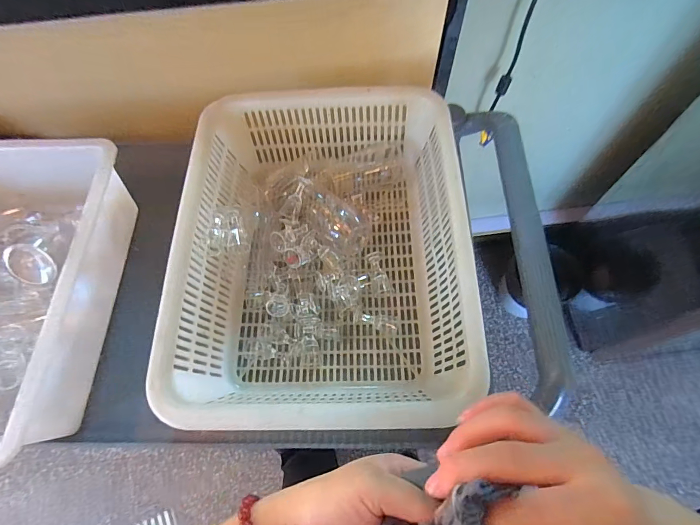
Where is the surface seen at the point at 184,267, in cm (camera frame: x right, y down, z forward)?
(-19.7, 0.6, 44.8)

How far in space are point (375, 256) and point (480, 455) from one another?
14.75 inches

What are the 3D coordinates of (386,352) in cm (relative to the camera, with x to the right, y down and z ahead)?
(4.9, 12.1, 50.1)

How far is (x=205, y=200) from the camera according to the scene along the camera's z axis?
1.666 feet

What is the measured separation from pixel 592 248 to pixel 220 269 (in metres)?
1.18

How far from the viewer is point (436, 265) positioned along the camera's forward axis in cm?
49.8

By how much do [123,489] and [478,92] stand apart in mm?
1552

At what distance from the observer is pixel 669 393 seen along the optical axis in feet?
3.86

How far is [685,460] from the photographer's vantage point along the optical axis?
112.8 centimetres

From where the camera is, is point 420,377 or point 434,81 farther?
point 434,81

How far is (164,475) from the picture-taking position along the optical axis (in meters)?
1.21

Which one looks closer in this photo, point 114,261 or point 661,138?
point 114,261

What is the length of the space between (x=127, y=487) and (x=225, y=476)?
325mm

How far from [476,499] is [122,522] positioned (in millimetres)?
1457

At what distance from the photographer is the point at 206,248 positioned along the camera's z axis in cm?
49.2

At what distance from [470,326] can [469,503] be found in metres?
0.24

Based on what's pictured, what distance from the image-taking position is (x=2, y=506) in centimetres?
124.1

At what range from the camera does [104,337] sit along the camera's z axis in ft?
1.72

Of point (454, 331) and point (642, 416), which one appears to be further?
point (642, 416)

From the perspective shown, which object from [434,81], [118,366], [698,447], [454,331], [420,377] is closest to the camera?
[454,331]

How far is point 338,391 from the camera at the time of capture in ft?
1.52

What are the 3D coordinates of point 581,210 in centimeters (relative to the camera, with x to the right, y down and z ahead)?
(73.5, -16.5, 117.3)

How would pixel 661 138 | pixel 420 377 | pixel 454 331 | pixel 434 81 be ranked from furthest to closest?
pixel 661 138
pixel 434 81
pixel 420 377
pixel 454 331
